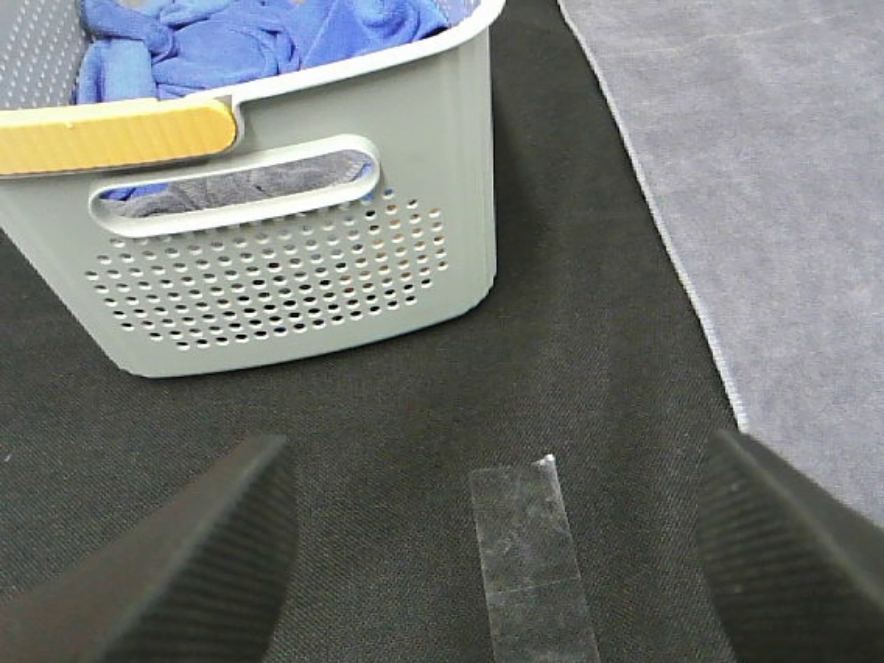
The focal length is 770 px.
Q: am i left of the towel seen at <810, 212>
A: yes
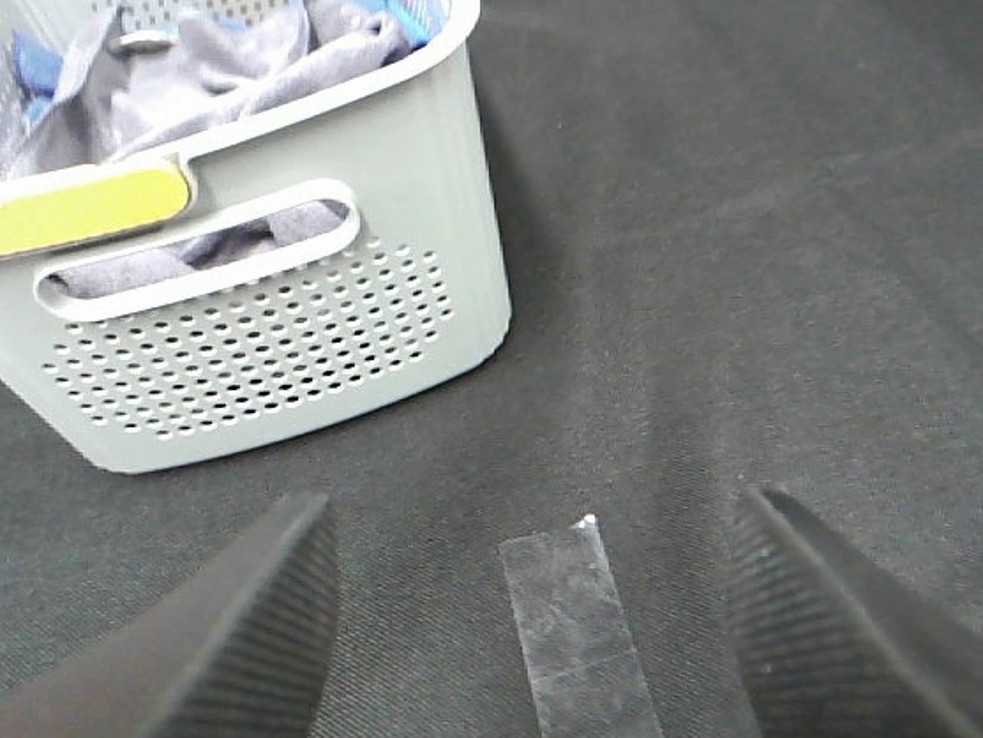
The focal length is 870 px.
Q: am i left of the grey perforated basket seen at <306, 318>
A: no
